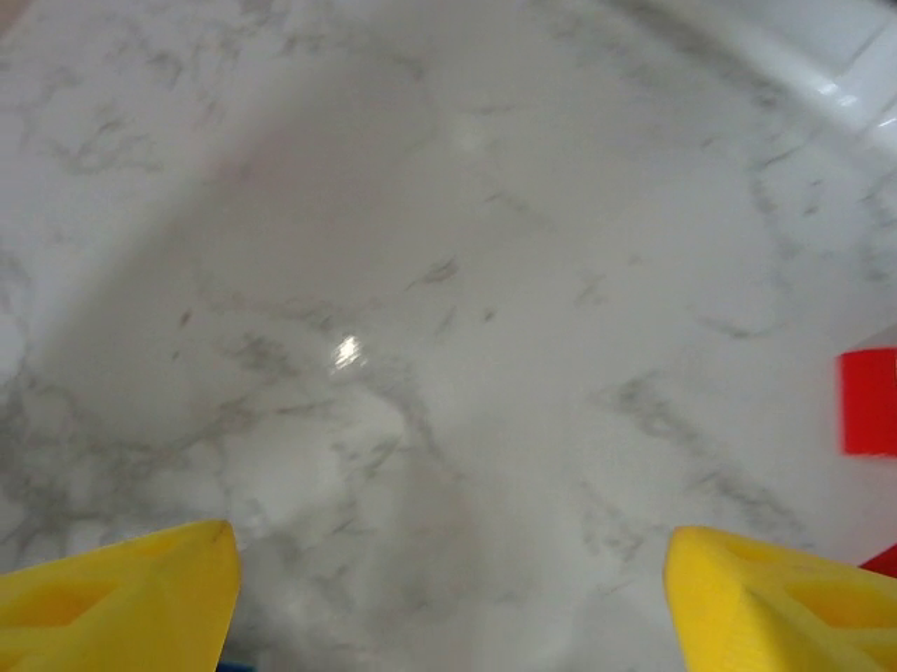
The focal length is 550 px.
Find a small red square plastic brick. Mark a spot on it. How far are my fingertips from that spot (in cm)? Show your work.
Where the fingertips would meet: pixel (451, 553), depth ~ 9.3 cm
Small red square plastic brick: pixel (866, 371), depth ~ 16.5 cm
Ahead = object depth - fingertip depth = 16.5 - 9.3 = 7.2 cm
Right of the fingertips ~ 12.6 cm
Down from the fingertips ~ -2.7 cm
Total distance = sqrt(ahead**2 + right**2 + down**2) = sqrt(7.2**2 + 12.6**2 + (-2.7)**2) = 14.8 cm
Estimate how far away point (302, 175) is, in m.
0.242
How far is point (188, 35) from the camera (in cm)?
27.7
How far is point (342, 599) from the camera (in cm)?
19.9
